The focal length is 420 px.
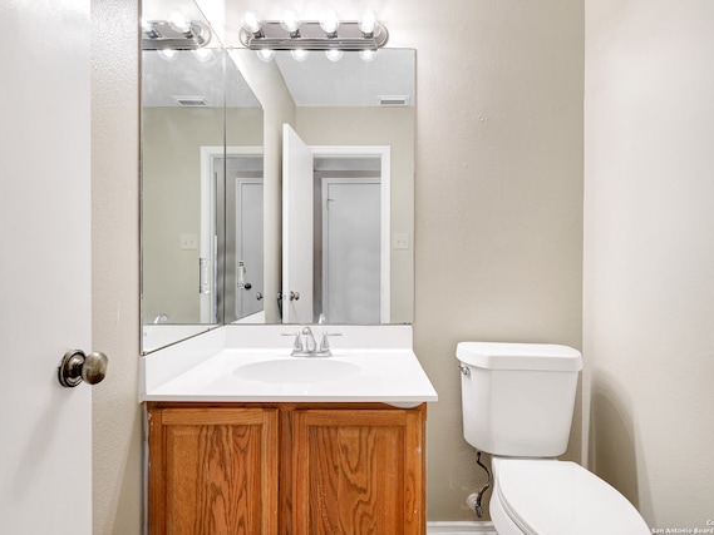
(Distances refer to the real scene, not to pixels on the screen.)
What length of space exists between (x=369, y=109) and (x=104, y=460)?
4.90ft

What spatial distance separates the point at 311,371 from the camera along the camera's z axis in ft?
5.23

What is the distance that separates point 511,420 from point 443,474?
431 millimetres

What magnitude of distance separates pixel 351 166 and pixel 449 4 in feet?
2.57

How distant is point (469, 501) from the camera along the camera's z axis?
5.67ft

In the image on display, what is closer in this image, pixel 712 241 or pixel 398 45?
pixel 712 241

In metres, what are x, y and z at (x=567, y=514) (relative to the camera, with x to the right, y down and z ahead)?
(0.56, 0.65, 1.12)

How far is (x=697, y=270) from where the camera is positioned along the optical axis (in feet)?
3.97

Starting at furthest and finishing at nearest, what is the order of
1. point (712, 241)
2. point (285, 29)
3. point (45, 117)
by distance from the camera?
point (285, 29)
point (712, 241)
point (45, 117)

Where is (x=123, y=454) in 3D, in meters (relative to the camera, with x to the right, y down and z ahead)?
(-0.60, 0.48, 1.08)

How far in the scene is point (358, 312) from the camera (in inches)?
70.1

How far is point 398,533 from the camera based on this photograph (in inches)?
46.1

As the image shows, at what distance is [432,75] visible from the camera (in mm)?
1761

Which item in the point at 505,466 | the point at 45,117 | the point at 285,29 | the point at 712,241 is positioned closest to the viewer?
the point at 45,117

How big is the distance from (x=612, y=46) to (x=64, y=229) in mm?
1879

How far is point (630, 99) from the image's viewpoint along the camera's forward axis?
4.93 ft

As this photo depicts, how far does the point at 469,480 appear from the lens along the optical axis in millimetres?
1766

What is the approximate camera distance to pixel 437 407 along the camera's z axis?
1.77 meters

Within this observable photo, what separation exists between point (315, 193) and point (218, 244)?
0.45 metres

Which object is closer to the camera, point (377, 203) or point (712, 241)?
point (712, 241)

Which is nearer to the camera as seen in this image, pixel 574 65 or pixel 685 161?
pixel 685 161

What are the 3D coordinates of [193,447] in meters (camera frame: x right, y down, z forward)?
(-0.45, 0.50, 1.18)

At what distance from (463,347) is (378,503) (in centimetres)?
69
